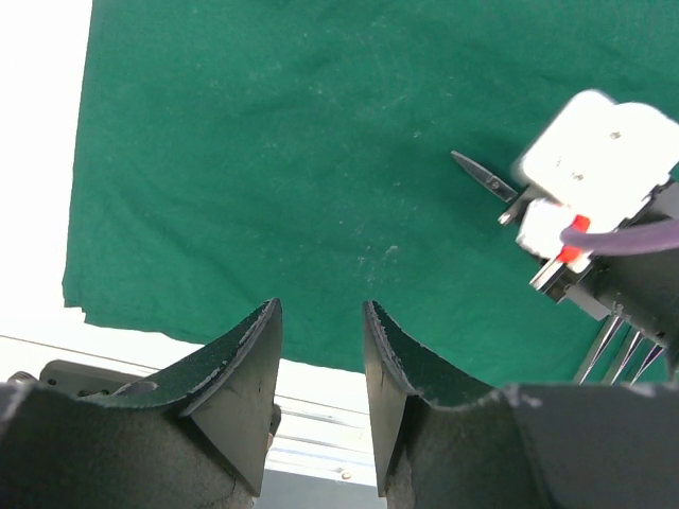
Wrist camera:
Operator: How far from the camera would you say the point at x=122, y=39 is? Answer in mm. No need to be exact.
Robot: Approximately 248 millimeters
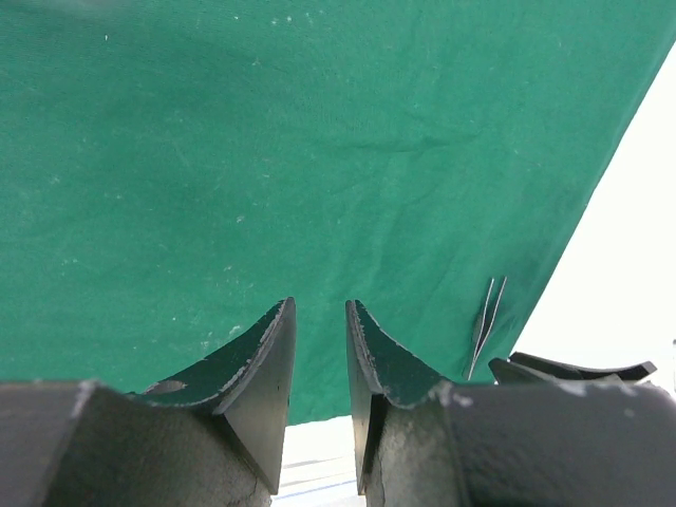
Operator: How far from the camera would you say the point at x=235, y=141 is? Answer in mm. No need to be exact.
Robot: Approximately 254 millimeters
